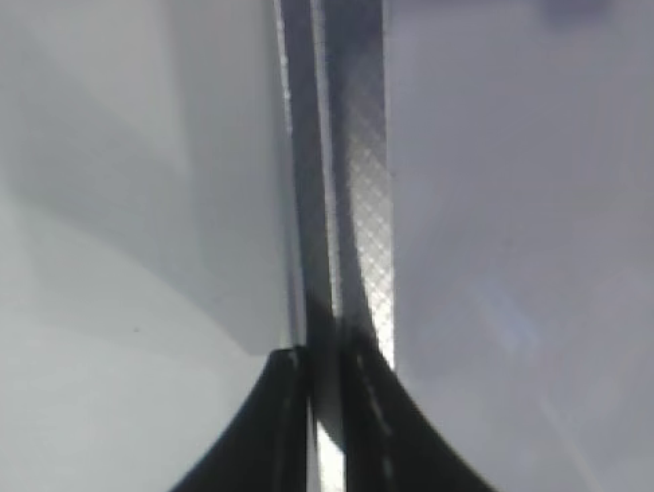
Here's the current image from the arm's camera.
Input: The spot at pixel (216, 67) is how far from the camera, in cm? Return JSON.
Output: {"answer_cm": 9.5}
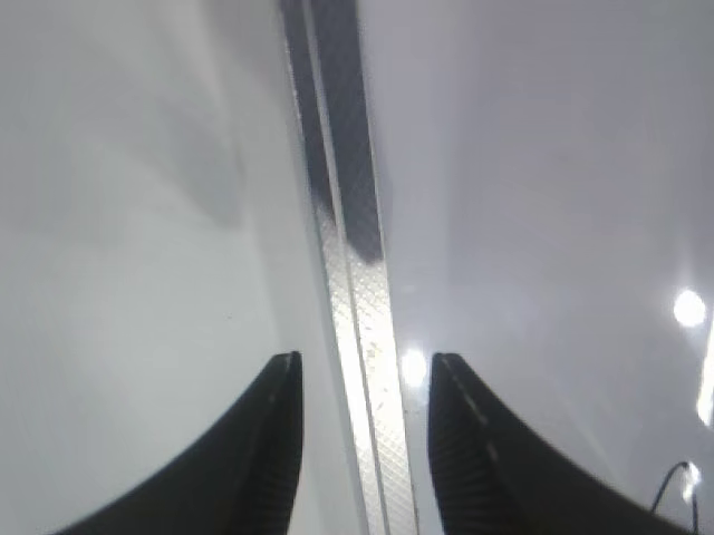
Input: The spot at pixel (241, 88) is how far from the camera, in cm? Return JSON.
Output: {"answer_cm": 11.8}
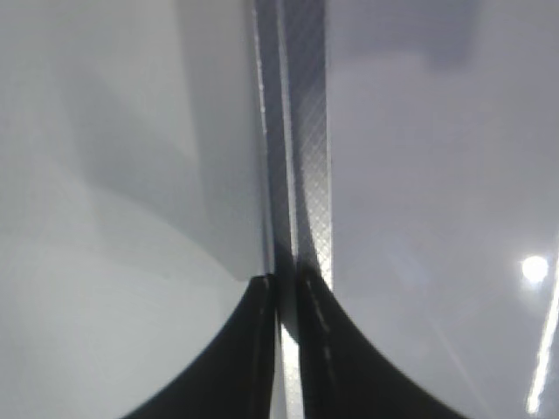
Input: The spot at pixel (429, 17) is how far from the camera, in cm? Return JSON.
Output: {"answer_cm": 8.6}
